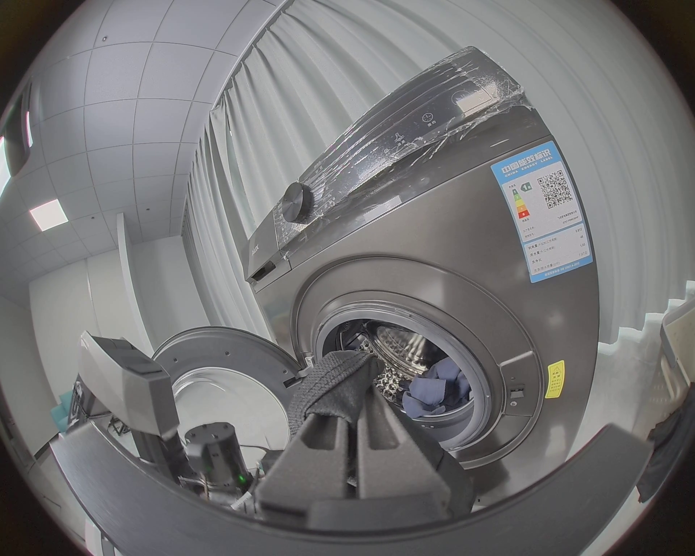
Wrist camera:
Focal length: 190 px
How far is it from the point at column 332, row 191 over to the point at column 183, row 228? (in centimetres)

433.2 centimetres.

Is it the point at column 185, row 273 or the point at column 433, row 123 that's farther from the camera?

The point at column 185, row 273.

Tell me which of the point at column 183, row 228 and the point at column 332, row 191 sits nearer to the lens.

The point at column 332, row 191.

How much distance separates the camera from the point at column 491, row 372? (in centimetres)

17.5 centimetres.

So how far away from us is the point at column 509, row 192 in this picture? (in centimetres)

12.0 centimetres.

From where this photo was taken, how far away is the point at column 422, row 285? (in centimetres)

20.5 centimetres.

